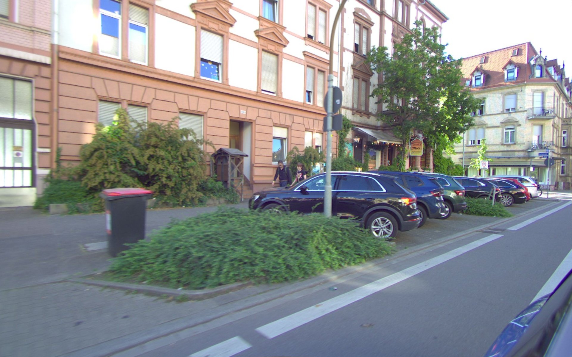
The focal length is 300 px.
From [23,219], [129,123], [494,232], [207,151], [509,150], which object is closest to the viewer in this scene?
[23,219]

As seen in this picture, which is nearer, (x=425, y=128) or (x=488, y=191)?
(x=488, y=191)

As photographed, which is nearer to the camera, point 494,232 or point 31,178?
point 494,232

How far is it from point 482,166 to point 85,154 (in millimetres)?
39399

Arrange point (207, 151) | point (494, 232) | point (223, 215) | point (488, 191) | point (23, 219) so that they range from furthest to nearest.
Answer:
point (488, 191) > point (207, 151) > point (494, 232) > point (23, 219) > point (223, 215)

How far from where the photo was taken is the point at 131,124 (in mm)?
9739

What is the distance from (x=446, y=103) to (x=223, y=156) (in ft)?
48.4

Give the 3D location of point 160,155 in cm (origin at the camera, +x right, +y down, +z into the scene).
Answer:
(-404, -62, 980)

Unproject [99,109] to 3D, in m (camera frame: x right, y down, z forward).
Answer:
(-6.39, -2.19, 10.32)

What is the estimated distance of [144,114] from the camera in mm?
11279

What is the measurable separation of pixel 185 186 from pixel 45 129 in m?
4.50

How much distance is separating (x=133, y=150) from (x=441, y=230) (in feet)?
30.4

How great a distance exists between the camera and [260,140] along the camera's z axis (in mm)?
14535

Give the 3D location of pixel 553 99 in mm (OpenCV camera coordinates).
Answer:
(31742, -8531, 34591)

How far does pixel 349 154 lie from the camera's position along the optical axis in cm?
1917

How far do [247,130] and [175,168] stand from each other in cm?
577

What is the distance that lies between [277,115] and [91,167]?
345 inches

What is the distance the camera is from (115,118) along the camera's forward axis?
32.7 feet

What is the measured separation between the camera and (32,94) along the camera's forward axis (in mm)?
8966

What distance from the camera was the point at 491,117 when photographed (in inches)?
1478

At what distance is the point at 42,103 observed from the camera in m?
9.13

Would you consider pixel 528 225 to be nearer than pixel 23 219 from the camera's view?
No

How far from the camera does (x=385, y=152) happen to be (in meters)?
21.4
